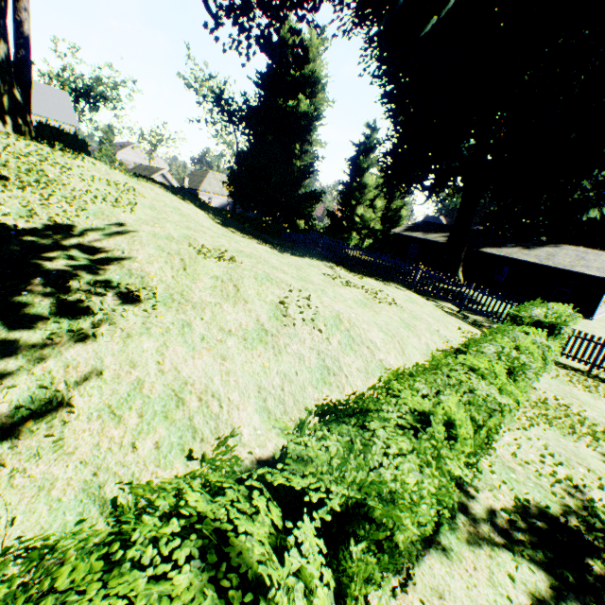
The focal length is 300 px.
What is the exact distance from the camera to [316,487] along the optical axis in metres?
2.18

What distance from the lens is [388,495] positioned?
210 centimetres

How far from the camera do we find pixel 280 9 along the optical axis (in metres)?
16.5

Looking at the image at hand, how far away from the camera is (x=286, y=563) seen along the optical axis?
150 centimetres

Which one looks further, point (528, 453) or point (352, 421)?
point (528, 453)

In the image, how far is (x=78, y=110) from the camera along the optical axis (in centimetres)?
5159

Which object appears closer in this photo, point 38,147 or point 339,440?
point 339,440

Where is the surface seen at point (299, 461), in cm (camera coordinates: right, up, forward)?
(-2, -118, 223)

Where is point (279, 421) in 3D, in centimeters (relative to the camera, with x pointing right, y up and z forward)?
(-21, -105, 268)

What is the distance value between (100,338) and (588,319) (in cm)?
3389

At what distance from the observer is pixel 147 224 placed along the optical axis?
28.1 feet

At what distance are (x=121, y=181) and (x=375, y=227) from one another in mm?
40122

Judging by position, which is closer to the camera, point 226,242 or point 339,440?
point 339,440

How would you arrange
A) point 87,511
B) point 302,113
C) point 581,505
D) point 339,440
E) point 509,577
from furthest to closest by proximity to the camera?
point 302,113, point 581,505, point 509,577, point 87,511, point 339,440

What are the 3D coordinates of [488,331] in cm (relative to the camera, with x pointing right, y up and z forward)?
(433, -67, 706)

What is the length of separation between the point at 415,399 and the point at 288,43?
45.3m

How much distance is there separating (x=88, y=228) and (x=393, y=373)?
7.60 meters

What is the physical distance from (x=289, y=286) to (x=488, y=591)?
6162 millimetres

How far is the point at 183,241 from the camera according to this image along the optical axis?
8258mm

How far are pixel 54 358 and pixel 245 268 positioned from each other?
14.1 ft

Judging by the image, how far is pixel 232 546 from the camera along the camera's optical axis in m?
1.58

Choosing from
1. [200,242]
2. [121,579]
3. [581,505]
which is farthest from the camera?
[200,242]

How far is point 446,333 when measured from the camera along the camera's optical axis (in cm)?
1036
